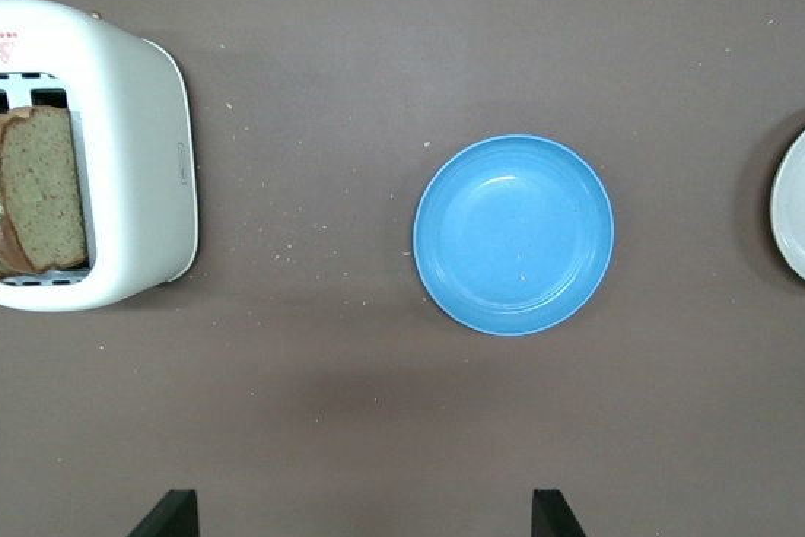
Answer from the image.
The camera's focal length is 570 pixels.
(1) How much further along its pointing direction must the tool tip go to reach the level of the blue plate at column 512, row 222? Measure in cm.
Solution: 41.6 centimetres
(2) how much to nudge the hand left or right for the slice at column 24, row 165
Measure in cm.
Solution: 22.8 centimetres left
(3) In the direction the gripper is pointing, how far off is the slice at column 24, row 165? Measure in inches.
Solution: 7.8 inches
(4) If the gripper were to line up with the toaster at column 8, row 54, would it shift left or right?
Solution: left
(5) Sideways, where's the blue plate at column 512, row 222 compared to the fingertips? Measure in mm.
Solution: 119 millimetres right
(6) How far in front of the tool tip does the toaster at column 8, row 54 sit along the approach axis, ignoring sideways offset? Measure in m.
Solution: 0.239 metres
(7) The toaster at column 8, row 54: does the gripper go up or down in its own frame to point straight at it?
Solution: up
